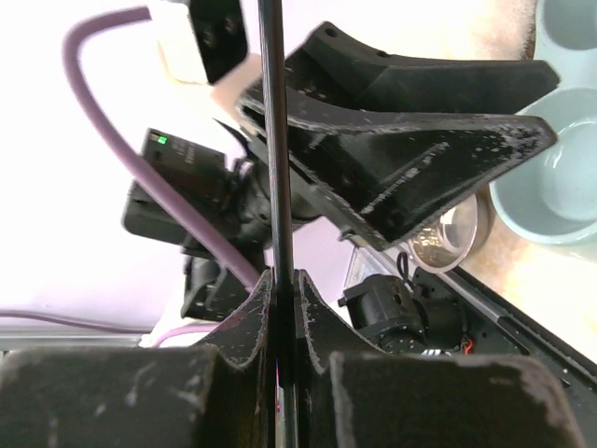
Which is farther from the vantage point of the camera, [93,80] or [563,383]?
[93,80]

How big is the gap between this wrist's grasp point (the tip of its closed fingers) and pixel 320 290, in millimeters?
640

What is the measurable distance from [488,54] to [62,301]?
73.9 centimetres

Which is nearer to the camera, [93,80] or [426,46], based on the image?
[426,46]

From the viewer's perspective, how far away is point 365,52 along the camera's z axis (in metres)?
0.195

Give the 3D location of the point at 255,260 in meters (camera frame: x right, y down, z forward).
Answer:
(-0.032, 0.025, 0.269)

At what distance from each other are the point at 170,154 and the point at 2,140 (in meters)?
0.484

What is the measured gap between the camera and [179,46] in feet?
0.584

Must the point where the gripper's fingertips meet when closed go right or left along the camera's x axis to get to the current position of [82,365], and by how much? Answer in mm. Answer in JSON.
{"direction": "left", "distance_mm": 16}

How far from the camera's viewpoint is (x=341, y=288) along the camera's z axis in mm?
790

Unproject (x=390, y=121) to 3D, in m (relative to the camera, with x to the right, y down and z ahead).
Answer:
(0.037, -0.042, 0.146)

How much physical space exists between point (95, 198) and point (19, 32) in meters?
0.245

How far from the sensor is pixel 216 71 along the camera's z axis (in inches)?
7.35

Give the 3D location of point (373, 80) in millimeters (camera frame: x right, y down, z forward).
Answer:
(40, -77, 192)

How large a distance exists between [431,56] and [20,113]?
565mm

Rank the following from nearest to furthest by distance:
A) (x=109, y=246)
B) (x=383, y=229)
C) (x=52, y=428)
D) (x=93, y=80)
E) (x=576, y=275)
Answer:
(x=52, y=428) < (x=383, y=229) < (x=576, y=275) < (x=93, y=80) < (x=109, y=246)

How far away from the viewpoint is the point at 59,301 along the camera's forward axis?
64.6 cm

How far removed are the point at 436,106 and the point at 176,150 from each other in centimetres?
15.1

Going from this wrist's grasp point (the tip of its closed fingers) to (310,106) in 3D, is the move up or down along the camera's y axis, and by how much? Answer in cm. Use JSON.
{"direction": "up", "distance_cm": 7.2}

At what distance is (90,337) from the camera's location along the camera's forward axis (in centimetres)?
67.3

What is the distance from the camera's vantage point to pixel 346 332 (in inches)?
3.37

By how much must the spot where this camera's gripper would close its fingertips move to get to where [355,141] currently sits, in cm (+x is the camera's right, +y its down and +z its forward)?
(2.9, -5.8, 1.1)

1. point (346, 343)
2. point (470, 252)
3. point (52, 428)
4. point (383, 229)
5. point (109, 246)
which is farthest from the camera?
point (109, 246)

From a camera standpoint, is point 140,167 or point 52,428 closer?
point 52,428

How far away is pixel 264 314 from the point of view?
0.315ft

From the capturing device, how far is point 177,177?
219mm
